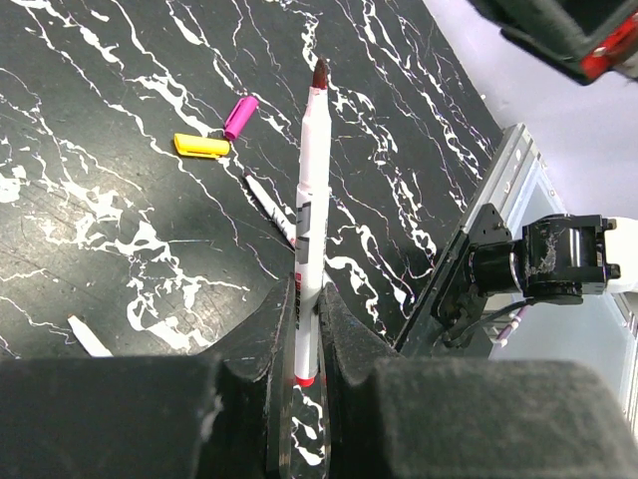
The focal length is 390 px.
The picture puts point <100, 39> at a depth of 275 mm.
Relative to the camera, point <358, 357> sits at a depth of 80 mm.
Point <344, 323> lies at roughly 101 mm from the camera.
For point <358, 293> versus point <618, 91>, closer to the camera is point <358, 293>.
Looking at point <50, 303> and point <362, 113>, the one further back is point <362, 113>.
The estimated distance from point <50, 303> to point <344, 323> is 214 mm.
